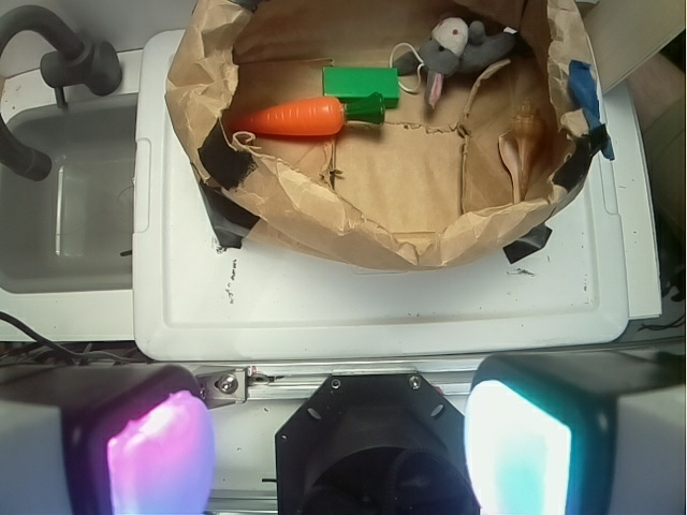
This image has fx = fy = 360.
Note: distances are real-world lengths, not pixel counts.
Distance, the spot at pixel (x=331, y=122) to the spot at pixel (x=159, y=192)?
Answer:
about 160 millimetres
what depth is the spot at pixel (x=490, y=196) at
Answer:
about 287 millimetres
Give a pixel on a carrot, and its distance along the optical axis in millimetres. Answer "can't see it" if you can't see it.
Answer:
(x=288, y=118), 278 millimetres
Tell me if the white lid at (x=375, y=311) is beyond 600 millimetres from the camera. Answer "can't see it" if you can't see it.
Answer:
no
